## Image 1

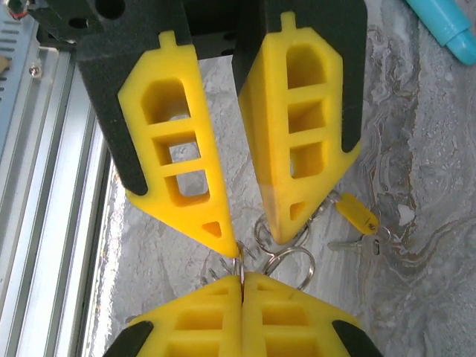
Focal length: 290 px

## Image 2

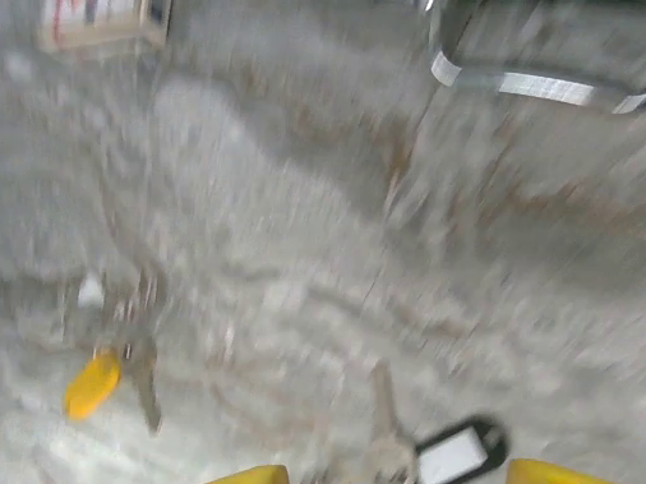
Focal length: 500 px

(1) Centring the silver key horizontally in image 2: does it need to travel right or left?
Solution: Right
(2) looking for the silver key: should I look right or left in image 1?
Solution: Right
